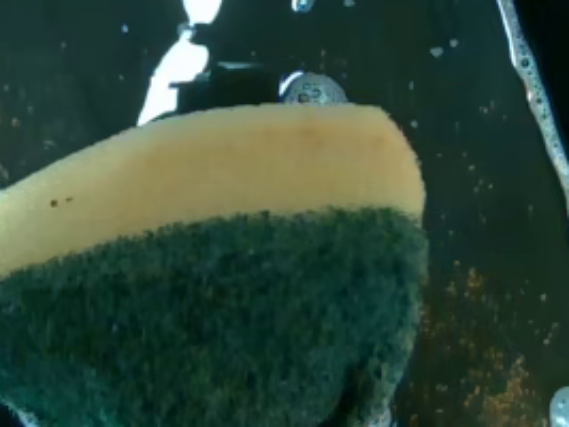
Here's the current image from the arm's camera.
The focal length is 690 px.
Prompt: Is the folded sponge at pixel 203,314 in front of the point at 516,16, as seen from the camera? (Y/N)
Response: Y

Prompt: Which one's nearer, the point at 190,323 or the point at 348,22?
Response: point at 190,323

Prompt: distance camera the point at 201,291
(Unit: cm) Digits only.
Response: 6.6

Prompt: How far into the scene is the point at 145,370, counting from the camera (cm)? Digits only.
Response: 6.7

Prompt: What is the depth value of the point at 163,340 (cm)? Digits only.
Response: 6.7

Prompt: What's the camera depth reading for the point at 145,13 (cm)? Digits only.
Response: 18.7

